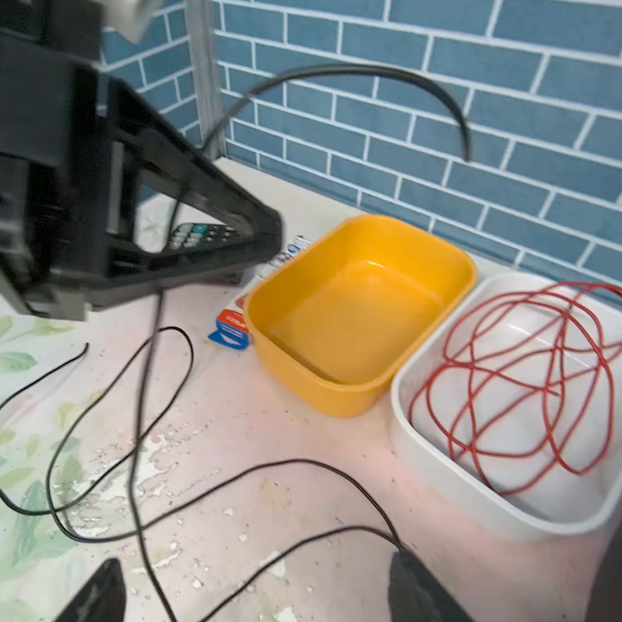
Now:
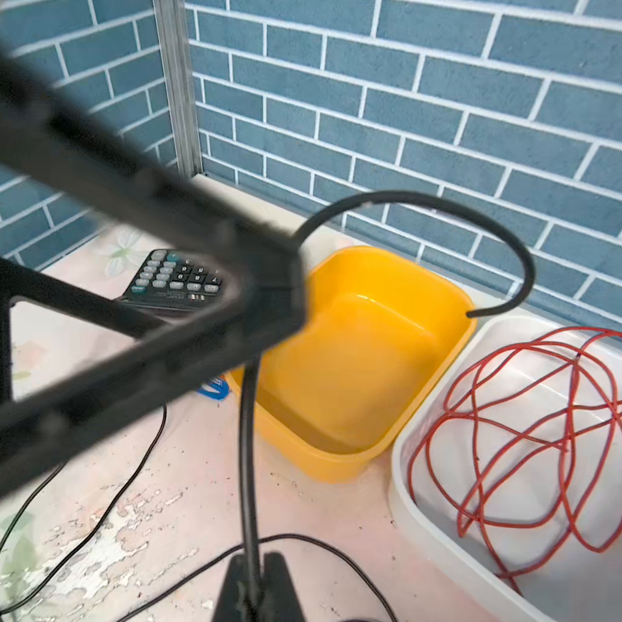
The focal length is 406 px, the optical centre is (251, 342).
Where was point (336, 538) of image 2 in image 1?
[342, 463]
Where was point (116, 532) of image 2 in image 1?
[150, 455]
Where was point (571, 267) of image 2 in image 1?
[573, 234]
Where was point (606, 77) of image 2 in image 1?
[601, 49]
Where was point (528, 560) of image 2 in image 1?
[516, 484]
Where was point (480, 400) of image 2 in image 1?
[479, 352]
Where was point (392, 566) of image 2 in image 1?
[391, 486]
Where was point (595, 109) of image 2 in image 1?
[592, 80]
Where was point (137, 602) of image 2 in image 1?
[168, 508]
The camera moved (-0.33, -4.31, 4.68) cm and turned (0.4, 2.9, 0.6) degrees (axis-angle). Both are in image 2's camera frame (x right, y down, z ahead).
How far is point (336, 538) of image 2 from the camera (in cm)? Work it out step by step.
In image 1: (342, 463)
Lens distortion: small, but non-square pixels can throw off triangulation
Estimated depth ~ 33.0 cm
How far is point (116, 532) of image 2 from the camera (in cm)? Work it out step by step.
In image 1: (150, 455)
Lens distortion: small, but non-square pixels can throw off triangulation
Estimated depth ~ 33.6 cm
